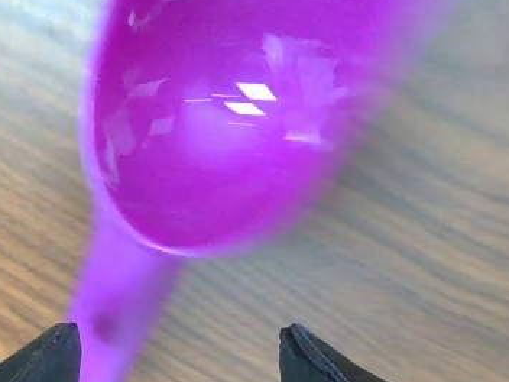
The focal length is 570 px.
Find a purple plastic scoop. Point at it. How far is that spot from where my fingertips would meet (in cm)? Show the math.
Where the fingertips would meet: pixel (176, 335), depth ≈ 14.9 cm
Purple plastic scoop: pixel (255, 26), depth ≈ 14.4 cm
Forward = object depth − fingertip depth = 14.4 − 14.9 = -0.5 cm
Right of the fingertips ≈ 2.0 cm
Down from the fingertips ≈ -7.9 cm
Distance = √(forward² + right² + down²) = √((-0.5)² + 2.0² + (-7.9)²) = 8.2 cm
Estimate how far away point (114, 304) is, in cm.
19.9
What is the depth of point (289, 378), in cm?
13.5
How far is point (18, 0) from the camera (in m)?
0.150
